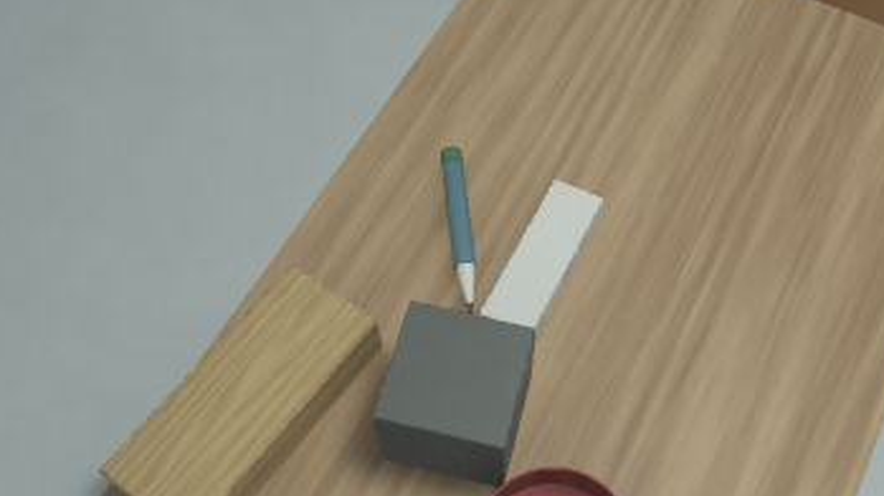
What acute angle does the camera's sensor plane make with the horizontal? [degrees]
30
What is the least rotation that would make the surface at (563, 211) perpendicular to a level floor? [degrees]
90
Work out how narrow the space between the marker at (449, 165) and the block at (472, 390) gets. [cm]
2.2
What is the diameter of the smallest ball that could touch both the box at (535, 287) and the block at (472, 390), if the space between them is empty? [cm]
1.2
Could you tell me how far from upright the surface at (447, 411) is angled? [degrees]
90
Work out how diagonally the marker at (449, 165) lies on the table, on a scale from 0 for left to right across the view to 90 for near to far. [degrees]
85
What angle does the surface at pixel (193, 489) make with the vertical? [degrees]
90
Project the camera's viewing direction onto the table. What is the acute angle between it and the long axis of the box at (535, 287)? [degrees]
32
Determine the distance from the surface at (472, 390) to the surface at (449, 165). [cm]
14.9
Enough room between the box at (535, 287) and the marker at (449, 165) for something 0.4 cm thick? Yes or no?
Yes
